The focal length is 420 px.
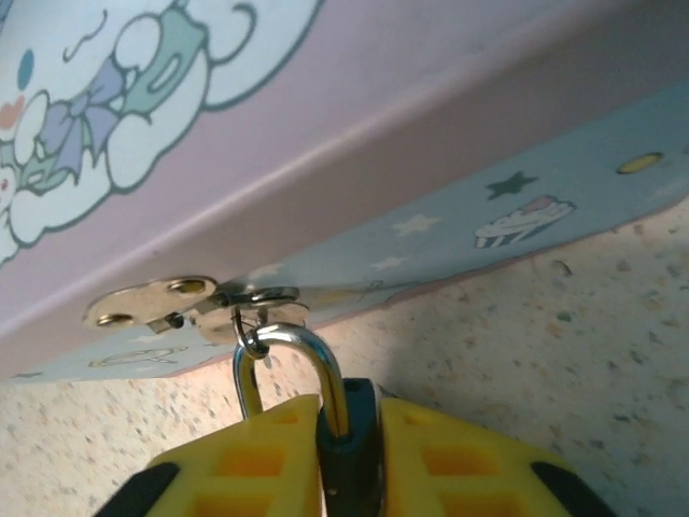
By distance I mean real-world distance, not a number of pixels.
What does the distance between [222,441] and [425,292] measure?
5.8 centimetres

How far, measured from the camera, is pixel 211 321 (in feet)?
0.259

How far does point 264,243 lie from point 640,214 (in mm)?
77

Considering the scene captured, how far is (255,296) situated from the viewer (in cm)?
7.0

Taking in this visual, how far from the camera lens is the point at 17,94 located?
7.4cm

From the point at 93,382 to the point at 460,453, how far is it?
0.517ft

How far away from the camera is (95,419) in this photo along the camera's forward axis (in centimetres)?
16.5

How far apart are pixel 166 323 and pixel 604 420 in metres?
0.085

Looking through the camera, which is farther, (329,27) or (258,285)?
(258,285)

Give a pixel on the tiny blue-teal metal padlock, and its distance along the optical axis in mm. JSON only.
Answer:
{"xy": [347, 436], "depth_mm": 78}

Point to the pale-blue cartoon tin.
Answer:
(431, 65)

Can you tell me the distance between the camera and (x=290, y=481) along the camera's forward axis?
6.0cm

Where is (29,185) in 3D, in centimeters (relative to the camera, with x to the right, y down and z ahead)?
(-5.0, -1.2, 6.6)

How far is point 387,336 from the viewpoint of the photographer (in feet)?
0.361

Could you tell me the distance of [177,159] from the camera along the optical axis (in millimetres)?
46

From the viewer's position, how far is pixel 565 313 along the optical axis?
90 millimetres

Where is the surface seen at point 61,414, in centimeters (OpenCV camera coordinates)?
(-12.0, 6.4, 17.7)

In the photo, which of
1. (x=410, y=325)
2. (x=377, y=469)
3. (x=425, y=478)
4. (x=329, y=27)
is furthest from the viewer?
(x=410, y=325)
